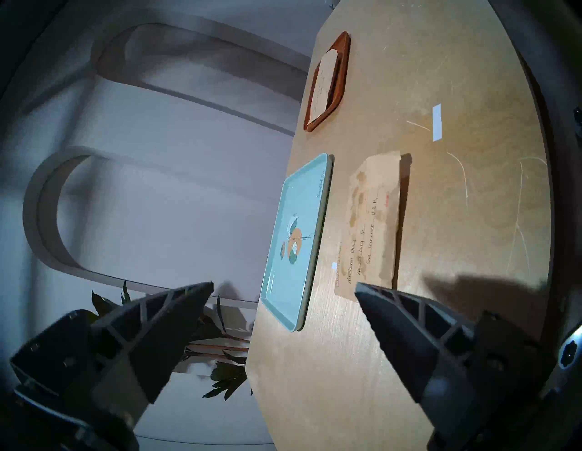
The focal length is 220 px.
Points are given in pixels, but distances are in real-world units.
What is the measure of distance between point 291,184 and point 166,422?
198.7cm

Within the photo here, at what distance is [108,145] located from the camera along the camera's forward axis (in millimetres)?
1242

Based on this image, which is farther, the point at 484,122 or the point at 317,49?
the point at 317,49

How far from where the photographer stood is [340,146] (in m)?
0.403

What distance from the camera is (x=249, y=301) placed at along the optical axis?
1675 millimetres

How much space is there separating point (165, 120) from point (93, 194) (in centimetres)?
71.5

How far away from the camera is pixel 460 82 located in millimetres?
189

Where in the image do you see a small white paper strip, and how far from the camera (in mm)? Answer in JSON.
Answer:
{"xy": [437, 122], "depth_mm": 214}

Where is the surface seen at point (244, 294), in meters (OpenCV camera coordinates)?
(-0.326, 0.539, 1.663)

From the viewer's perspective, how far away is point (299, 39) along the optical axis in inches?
68.45

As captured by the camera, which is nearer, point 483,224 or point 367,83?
point 483,224

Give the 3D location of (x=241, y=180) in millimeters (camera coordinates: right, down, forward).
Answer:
(-319, -305, 1537)

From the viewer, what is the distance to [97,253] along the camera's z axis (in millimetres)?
1331

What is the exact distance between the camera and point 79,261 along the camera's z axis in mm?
1281

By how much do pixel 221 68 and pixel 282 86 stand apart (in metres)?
0.543

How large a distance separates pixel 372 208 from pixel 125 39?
2.430 m

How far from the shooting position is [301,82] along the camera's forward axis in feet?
6.376

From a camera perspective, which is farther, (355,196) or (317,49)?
(317,49)

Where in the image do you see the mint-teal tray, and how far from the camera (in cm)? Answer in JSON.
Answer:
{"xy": [302, 195], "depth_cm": 50.8}
